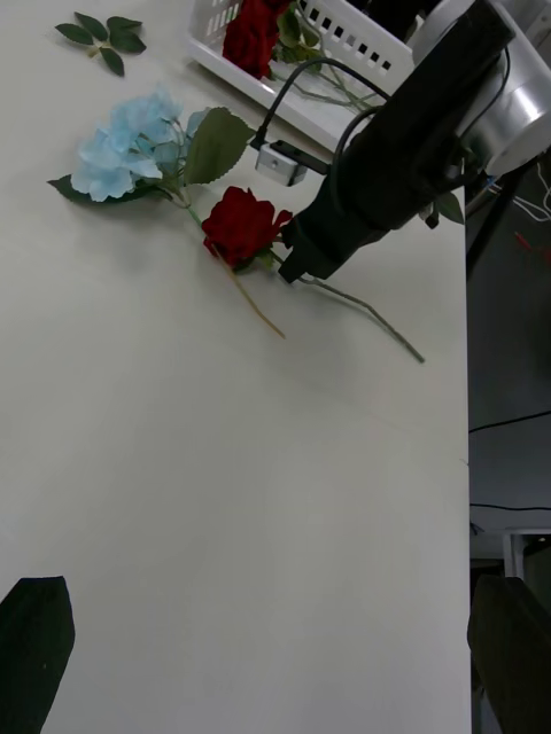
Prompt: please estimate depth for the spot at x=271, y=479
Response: 38.7 centimetres

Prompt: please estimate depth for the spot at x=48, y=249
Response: 40.8 centimetres

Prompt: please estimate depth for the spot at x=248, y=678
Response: 30.8 centimetres

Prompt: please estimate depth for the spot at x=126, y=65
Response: 59.5 centimetres

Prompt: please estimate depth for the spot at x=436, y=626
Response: 38.6 centimetres

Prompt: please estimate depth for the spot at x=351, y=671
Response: 33.8 centimetres

